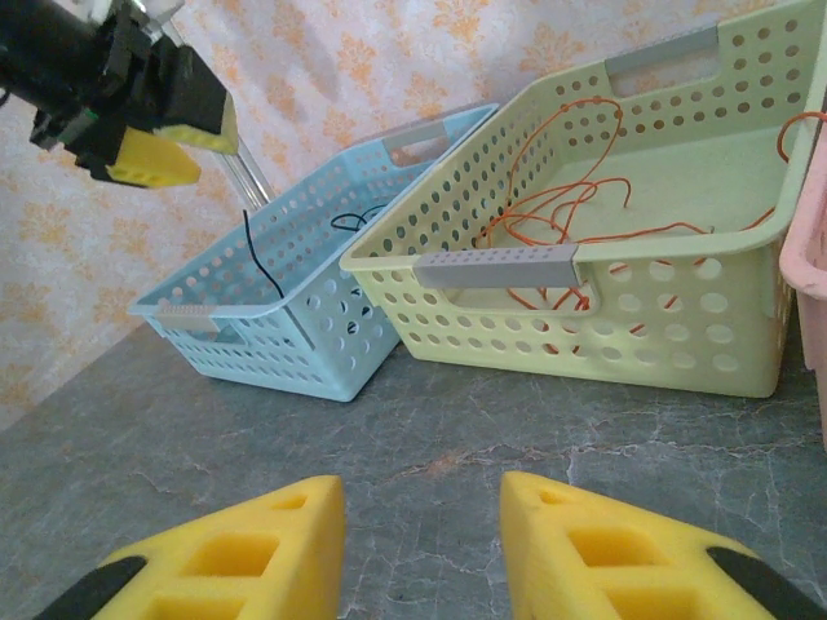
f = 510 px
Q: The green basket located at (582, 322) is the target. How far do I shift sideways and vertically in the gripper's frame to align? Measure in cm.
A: right 7.0 centimeters; down 2.8 centimeters
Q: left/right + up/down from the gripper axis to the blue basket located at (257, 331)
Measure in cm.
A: left 9.4 centimeters; down 6.9 centimeters
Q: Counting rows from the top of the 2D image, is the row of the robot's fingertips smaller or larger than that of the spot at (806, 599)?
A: smaller
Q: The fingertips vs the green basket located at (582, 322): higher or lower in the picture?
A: lower
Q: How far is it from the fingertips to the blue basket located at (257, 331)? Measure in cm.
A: 22.1 centimeters
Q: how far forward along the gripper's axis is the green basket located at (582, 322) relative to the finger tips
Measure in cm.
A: 12.3 centimeters
